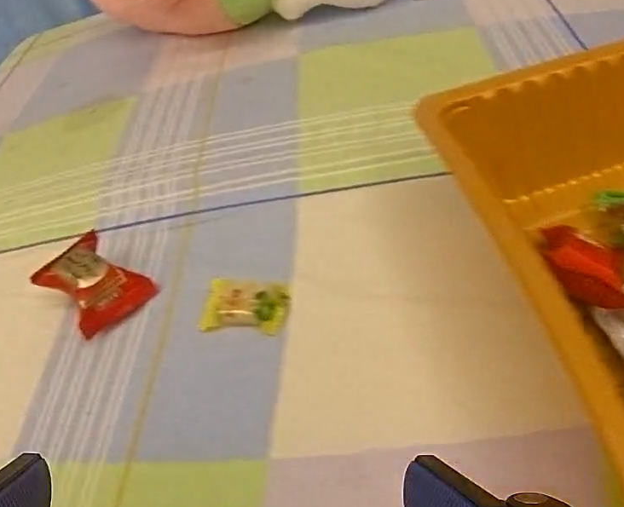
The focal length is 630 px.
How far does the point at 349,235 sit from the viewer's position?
1.180 feet

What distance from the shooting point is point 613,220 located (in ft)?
0.979

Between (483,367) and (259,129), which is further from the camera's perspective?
(259,129)

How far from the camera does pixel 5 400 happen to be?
1.103 feet

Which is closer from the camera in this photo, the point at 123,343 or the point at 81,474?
the point at 81,474

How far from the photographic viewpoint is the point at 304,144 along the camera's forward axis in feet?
1.393

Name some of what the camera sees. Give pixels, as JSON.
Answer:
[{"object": "orange tray", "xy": [511, 199]}]

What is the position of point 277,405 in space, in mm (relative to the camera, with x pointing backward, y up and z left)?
(-293, -71, 16)

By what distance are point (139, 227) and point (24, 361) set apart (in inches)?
4.60

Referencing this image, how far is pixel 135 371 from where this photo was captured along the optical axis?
1.078ft

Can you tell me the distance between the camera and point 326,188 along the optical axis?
0.390 m

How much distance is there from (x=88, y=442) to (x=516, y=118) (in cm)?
27.9

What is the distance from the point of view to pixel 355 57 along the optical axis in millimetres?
490

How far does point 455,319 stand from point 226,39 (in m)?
0.387

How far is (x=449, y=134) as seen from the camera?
11.63 inches

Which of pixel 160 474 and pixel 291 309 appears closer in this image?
pixel 160 474

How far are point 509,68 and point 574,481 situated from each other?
301 millimetres

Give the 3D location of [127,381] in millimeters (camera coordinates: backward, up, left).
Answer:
(-325, -67, 97)
